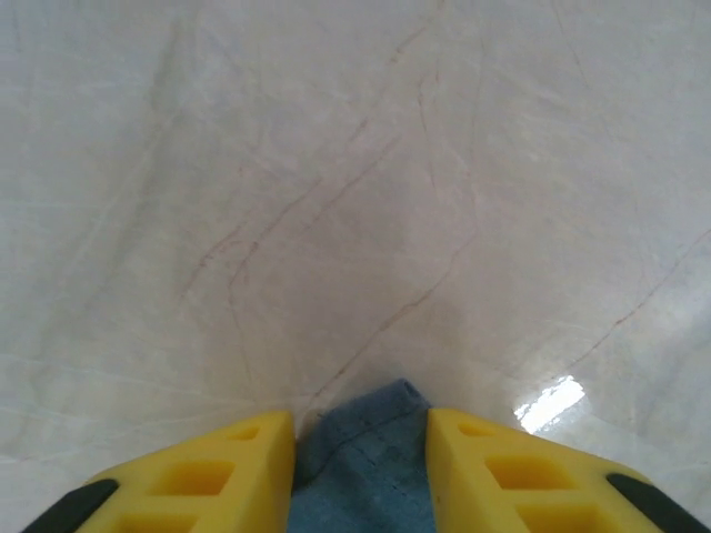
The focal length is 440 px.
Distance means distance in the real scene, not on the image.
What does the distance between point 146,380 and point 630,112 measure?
11.4 centimetres

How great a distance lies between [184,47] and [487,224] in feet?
0.226

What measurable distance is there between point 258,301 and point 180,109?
0.041m

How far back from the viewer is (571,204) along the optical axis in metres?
0.090

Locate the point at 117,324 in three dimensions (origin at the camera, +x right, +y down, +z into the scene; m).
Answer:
(-0.048, 0.012, 0.090)

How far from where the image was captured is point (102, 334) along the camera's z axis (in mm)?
90

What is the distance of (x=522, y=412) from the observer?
0.316ft

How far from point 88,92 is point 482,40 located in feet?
0.253

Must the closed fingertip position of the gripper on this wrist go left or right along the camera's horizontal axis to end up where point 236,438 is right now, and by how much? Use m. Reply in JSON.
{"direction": "left", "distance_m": 0.022}

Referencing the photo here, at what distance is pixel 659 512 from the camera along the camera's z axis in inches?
2.14

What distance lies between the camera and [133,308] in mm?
90

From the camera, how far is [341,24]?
0.083 m

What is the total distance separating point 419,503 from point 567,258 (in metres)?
0.061

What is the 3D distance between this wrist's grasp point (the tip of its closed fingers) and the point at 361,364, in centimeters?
1.4

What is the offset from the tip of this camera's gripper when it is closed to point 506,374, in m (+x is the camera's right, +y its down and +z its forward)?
(0.033, -0.012, 0.002)

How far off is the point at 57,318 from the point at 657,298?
127 mm

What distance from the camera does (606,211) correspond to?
0.297 feet

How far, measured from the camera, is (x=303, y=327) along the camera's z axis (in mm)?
92

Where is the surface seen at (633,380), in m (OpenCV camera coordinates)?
(0.063, 0.025, 0.096)

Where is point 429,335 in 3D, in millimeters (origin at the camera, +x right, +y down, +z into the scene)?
(17, 14, 93)

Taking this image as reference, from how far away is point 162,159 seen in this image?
0.085m
